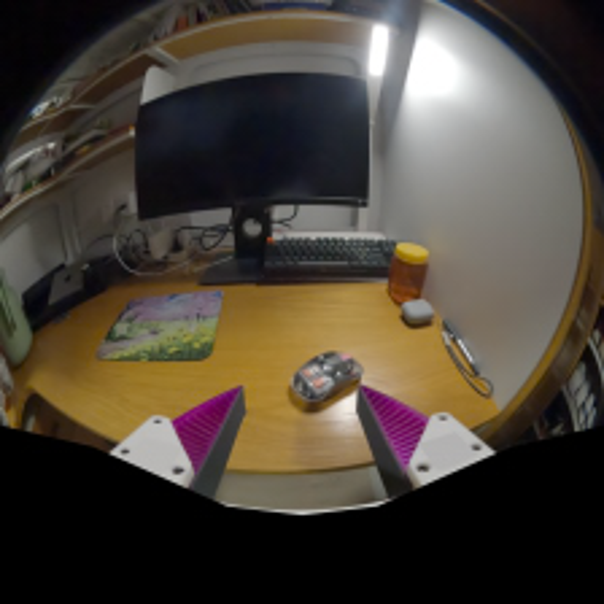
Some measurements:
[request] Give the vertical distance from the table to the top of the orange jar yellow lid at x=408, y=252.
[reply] Roughly 0.116 m
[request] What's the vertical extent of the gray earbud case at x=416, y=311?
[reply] Roughly 0.032 m
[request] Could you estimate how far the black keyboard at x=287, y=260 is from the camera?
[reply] Roughly 0.538 m
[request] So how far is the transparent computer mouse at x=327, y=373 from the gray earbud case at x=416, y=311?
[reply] Roughly 0.230 m
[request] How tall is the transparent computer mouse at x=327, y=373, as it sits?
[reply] Roughly 0.027 m
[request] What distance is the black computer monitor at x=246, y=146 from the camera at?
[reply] Roughly 0.410 m
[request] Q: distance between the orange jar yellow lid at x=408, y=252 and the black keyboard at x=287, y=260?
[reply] Roughly 0.270 m
